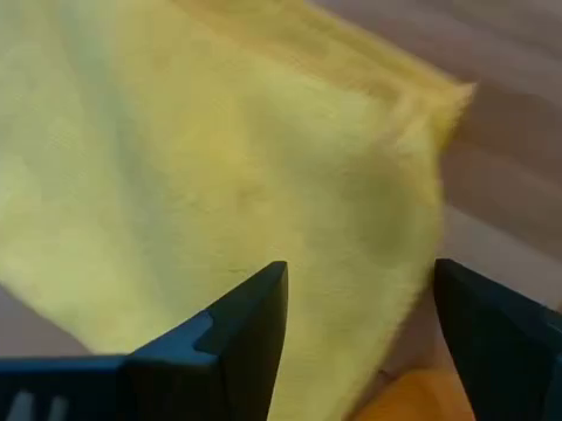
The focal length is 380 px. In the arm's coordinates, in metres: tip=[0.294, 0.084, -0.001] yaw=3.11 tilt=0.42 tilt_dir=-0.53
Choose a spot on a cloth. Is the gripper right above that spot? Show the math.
Cloth: at (196, 139)
Spot straight below the gripper: (370, 267)
Offset right in the image ≈ -0.062 m
Offset up in the image ≈ 0.039 m
Image right, in the arm's axes = (cos(yaw), sin(yaw)) = (cos(3.11), sin(3.11)) = (-1.000, 0.032)
Image up, in the arm's axes = (-sin(yaw), cos(yaw)) = (-0.032, -1.000)
Move = offset right × image right + offset up × image up = -0.062 × (-1.000, 0.032) + 0.039 × (-0.032, -1.000) = (0.061, -0.041) m
Target = tip + move = (0.294, 0.084) + (0.061, -0.041) = (0.355, 0.043) m
Length of the move = √(0.061² + (-0.041)²) = 0.073 m
Lined up (within 0.02 m)? 0.073 ≥ 0.02, so no
